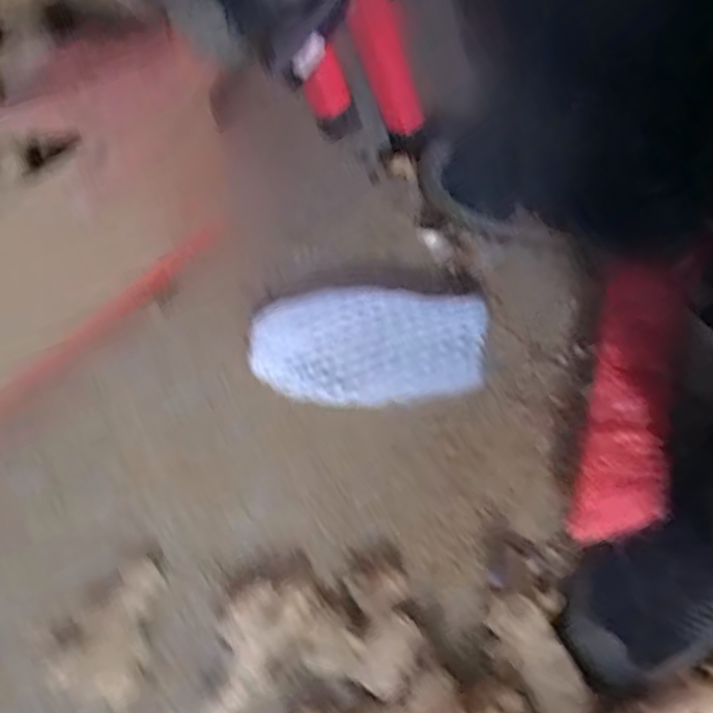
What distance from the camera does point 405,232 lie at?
2.289 ft

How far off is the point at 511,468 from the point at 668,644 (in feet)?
0.57

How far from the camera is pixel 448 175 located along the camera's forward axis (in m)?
0.67

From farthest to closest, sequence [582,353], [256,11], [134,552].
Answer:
1. [582,353]
2. [134,552]
3. [256,11]

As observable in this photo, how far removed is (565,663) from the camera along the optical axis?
0.50 meters

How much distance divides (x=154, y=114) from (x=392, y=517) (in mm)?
353

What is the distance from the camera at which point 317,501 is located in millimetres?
603

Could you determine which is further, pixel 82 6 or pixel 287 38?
pixel 82 6

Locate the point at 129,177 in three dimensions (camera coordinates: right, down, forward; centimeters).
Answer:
(-14.8, -11.6, 47.6)

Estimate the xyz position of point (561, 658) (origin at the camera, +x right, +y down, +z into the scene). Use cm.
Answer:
(14.1, 20.8, 50.3)

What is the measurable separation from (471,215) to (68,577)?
1.541 feet

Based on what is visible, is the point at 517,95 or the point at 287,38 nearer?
the point at 287,38

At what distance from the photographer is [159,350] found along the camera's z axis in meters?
0.63

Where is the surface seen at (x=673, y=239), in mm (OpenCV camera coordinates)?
(283, -104, 654)

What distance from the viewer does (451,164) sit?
0.67 m

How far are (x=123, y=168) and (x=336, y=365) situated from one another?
0.778ft

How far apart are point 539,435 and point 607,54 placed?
31.6cm

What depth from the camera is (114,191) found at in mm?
479

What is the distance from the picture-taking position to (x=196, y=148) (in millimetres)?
492

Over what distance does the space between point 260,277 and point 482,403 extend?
230 millimetres

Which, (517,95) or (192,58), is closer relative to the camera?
(192,58)

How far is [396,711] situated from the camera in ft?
1.64

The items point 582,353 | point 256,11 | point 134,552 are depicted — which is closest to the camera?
point 256,11
